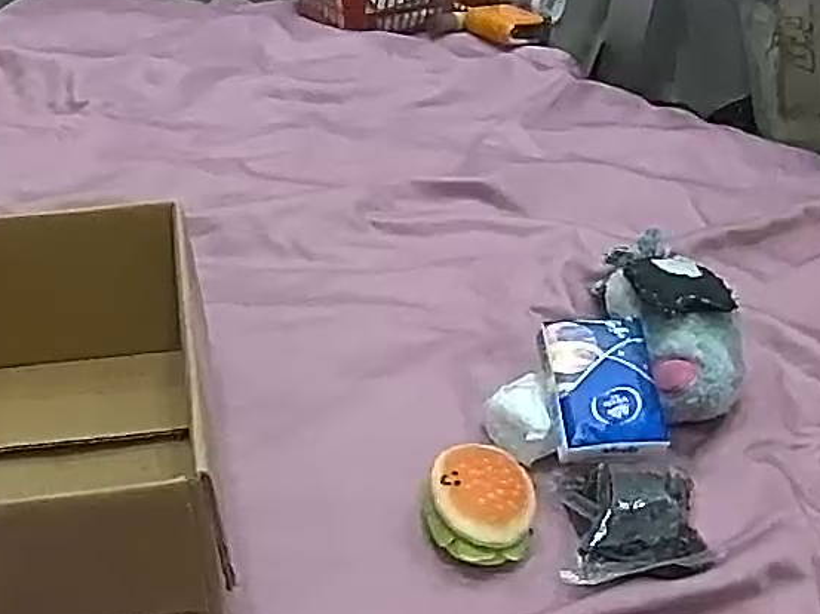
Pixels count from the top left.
Question: If the grey plush slid into the burger-shaped soft toy, which way would the burger-shaped soft toy get knocked from the camera's view, left or right?
Answer: Left

Question: In the camera's image, would moving the black packet at (632,522) straight to the left head it toward the burger-shaped soft toy?
Answer: Yes

